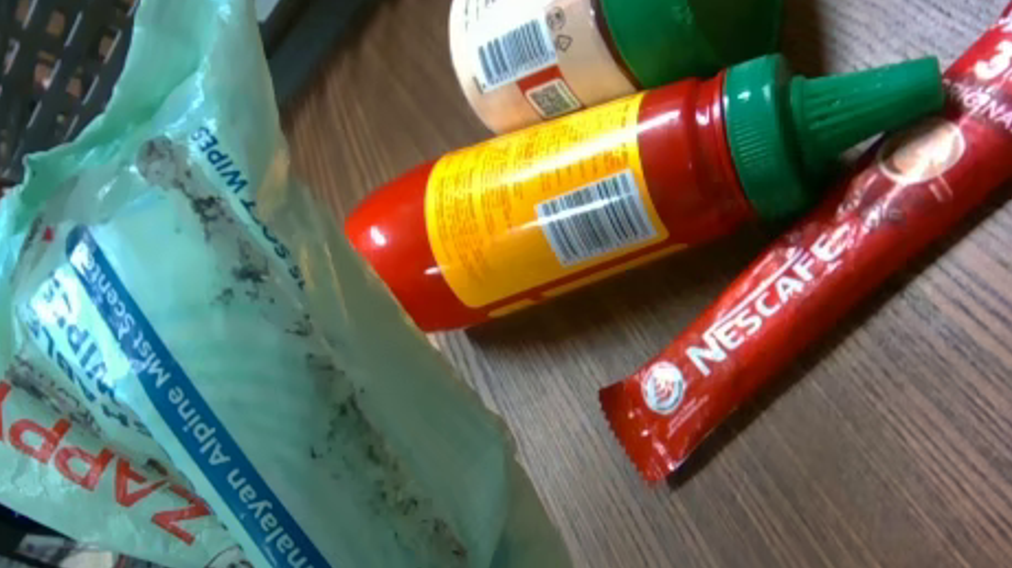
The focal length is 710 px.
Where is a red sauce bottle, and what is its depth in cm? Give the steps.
Location: (617, 185)
Edge pixels: (625, 100), (675, 250)
Apparent size = sqrt((675 - 625)^2 + (250 - 100)^2) = 158 px
Real size ≈ 4.4 cm
Depth = focal length * real size / apparent size = 710 * 4.4 / 158 = 19.8 cm
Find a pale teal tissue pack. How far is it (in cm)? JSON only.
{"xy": [163, 373], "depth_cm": 7.1}
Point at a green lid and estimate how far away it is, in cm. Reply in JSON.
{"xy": [686, 31], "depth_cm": 18.5}
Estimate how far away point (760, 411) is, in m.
0.19
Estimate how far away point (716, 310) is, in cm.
19.7
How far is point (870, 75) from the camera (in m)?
0.17
